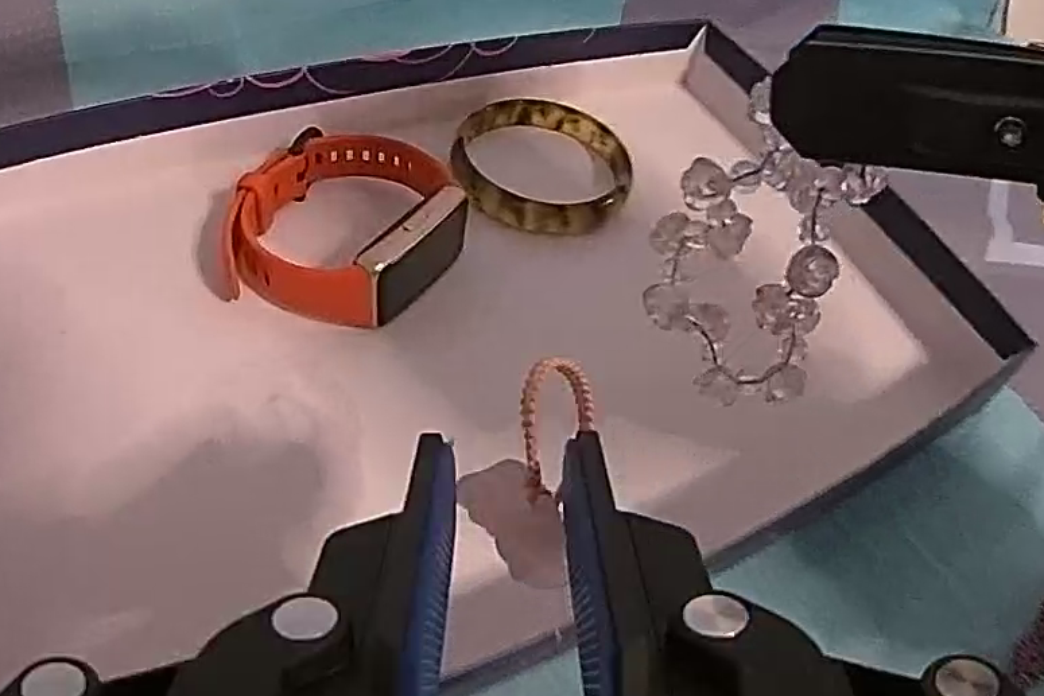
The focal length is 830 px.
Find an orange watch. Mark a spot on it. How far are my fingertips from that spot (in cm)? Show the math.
Where the fingertips would meet: at (500, 465), depth ≈ 13.1 cm
Orange watch: at (359, 295), depth ≈ 21.2 cm
Forward = object depth - fingertip depth = 21.2 - 13.1 = 8.1 cm
Right of the fingertips ≈ -3.7 cm
Down from the fingertips ≈ -2.3 cm
Total distance = √(forward² + right² + down²) = √(8.1² + (-3.7)² + (-2.3)²) = 9.2 cm
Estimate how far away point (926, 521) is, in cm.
20.6
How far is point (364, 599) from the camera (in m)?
0.083
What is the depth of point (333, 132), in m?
0.270
